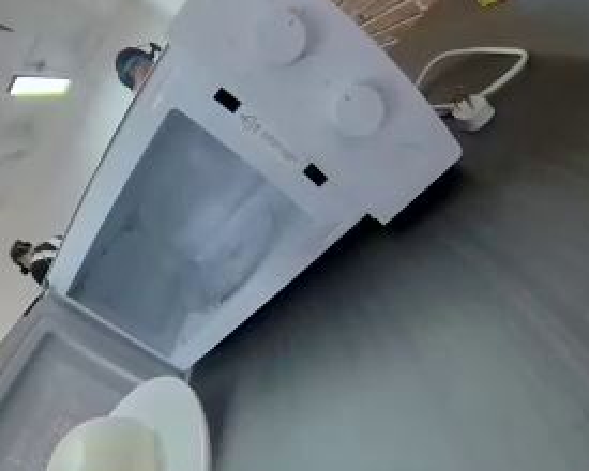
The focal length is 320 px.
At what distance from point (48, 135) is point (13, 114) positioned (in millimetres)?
663

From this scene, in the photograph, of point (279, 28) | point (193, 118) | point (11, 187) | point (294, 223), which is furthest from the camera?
point (11, 187)

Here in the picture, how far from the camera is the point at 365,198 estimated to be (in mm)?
301

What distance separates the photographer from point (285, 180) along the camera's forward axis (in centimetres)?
32.1

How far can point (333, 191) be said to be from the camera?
0.329m

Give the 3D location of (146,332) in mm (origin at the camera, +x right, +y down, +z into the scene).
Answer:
(-209, 136, 415)

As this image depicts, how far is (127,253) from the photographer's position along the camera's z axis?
0.520 m

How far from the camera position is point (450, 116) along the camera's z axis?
38.1 cm

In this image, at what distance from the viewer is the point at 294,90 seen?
25.6 centimetres

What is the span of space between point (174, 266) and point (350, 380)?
0.451m

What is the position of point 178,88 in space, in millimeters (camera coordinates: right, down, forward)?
(-94, -133, 274)

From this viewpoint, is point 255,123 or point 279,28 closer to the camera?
point 279,28

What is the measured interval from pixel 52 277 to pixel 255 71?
1.100 feet

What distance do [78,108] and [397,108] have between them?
17.254 ft

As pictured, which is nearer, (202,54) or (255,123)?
(202,54)

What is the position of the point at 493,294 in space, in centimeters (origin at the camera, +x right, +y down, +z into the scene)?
(12.9, 3.1, 20.4)

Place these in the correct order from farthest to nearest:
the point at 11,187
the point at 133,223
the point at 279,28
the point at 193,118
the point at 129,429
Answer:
the point at 11,187
the point at 133,223
the point at 193,118
the point at 279,28
the point at 129,429

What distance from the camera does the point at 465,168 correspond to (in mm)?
309

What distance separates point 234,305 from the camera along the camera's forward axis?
1.256ft

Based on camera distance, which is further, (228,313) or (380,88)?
(228,313)

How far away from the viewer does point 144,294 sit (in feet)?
1.581

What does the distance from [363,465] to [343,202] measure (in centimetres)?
23.5

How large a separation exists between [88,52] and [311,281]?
5.193 metres
